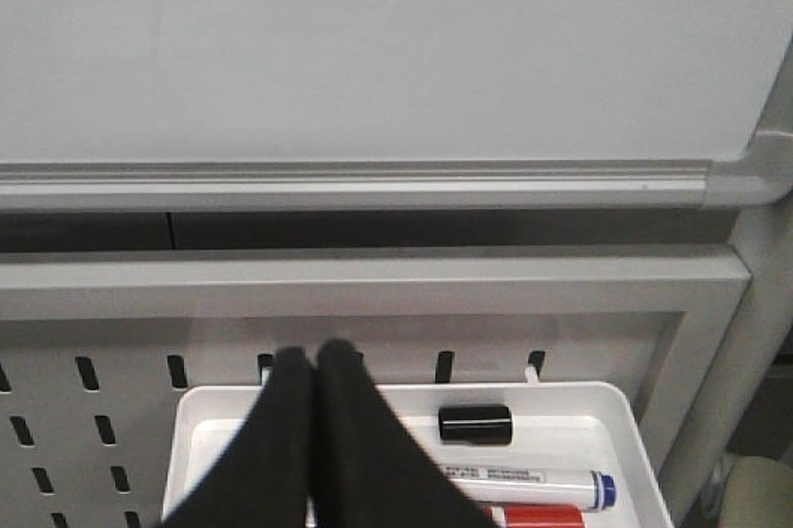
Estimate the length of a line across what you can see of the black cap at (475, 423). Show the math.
Real span ~ 2.0 cm
Edge pixels: (475, 404), (475, 444)
Span in pixels = 444 - 404 = 40 px
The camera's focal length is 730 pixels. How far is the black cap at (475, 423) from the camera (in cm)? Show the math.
Depth = focal length * real span / span in pixels = 730 * 2.0 / 40 = 36.5 cm
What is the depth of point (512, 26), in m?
0.280
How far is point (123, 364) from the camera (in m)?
0.373
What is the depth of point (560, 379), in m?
0.388
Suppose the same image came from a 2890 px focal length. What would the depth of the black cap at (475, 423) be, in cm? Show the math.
Depth = focal length * real span / span in pixels = 2890 * 2.0 / 40 = 144.5 cm
